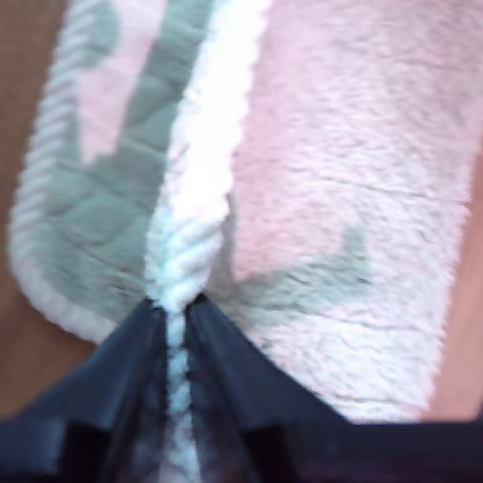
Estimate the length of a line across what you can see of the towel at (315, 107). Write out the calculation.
True span ~ 14.3 cm
Endpoints: (56, 53), (478, 142)
Span in the image = sqrt((478 - 56)**2 + (142 - 53)**2) = 431 px
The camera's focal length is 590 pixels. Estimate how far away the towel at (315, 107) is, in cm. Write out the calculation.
Depth = focal length * true span / span in the image = 590 * 14.3 / 431 = 19.6 cm
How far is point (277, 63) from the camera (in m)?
0.191
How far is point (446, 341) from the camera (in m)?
0.204
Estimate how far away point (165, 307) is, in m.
0.119
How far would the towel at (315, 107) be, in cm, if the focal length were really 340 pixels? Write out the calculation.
Depth = focal length * true span / span in the image = 340 * 14.3 / 431 = 11.3 cm
